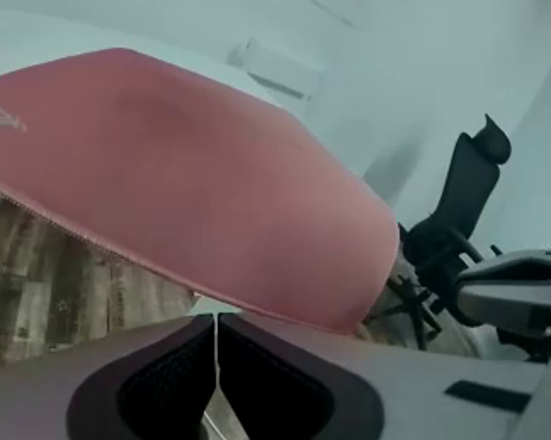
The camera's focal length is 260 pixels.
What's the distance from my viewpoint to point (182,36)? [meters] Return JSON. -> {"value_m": 0.651}
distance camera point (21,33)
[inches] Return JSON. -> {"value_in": 8.8}
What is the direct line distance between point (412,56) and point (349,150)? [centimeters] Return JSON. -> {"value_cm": 57.3}
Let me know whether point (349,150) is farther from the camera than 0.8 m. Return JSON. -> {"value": true}
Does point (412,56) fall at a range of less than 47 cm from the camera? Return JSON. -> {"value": false}
